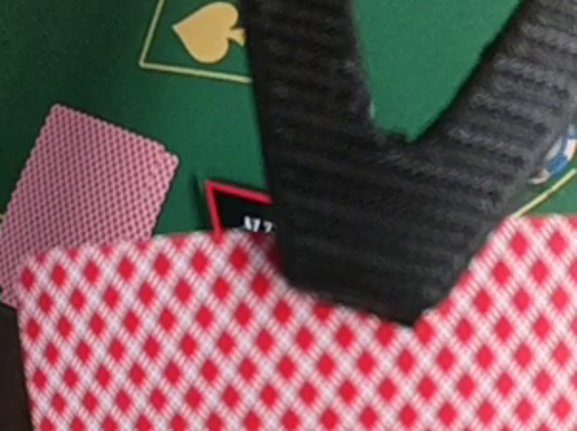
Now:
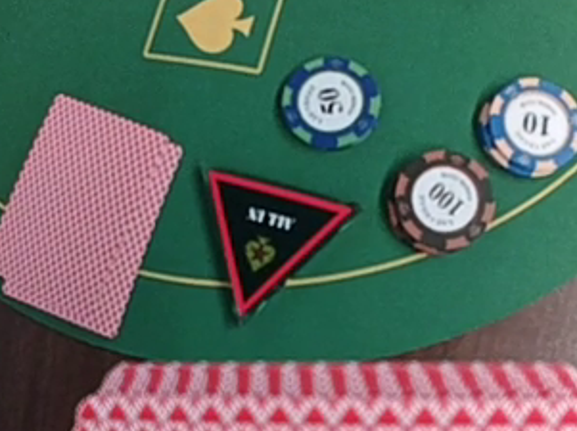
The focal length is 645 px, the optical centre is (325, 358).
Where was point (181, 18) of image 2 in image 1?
[176, 27]
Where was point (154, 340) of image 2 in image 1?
hidden
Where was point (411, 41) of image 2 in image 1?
[405, 50]
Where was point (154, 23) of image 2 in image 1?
[149, 33]
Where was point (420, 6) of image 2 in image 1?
[414, 15]
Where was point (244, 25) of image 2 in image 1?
[239, 35]
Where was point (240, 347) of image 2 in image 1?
hidden
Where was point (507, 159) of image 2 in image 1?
hidden
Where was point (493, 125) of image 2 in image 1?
hidden
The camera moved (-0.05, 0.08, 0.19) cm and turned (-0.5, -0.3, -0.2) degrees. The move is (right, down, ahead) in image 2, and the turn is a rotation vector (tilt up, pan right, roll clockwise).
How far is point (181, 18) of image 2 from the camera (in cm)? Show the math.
Same point in image 1: (176, 27)
Lens distortion: too large to triangulate
Depth by eye ≈ 25.8 cm
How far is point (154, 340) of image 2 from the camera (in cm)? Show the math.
Same point in image 1: hidden, so can't triangulate
Depth by eye ≈ 27.0 cm
